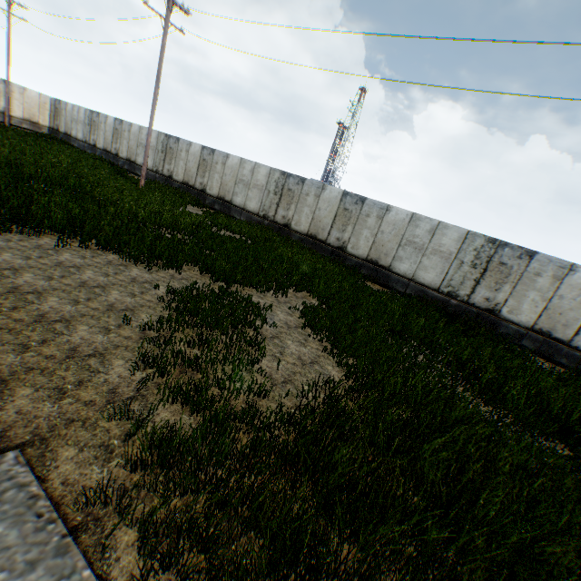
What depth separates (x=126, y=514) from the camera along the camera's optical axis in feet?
7.77

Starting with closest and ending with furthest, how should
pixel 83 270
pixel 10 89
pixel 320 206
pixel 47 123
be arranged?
1. pixel 83 270
2. pixel 320 206
3. pixel 10 89
4. pixel 47 123

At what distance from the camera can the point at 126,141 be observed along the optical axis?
24000 mm

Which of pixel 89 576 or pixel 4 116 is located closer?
pixel 89 576

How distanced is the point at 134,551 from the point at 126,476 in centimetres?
64

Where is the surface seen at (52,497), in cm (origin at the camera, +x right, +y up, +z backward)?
(-196, -170, -238)

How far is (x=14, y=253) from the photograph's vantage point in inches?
230

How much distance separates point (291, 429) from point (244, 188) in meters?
16.9

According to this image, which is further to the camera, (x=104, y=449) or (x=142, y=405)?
(x=142, y=405)

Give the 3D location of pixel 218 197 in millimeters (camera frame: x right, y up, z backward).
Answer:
(-4852, 6256, -19531)

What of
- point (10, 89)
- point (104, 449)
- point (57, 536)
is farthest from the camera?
point (10, 89)

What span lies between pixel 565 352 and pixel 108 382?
1502cm

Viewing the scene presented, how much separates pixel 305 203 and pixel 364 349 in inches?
451

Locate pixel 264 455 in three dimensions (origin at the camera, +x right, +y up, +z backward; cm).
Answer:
(-28, -176, -311)

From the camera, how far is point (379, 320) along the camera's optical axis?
8.78 meters

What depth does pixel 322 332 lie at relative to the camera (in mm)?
6773

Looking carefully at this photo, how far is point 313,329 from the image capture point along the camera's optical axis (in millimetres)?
6477

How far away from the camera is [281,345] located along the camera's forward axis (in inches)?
233

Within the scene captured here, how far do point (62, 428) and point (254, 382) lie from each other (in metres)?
2.39

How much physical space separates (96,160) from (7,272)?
20.3 meters

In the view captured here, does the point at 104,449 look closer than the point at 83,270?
Yes

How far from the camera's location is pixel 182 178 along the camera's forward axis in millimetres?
21125

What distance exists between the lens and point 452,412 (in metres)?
4.80
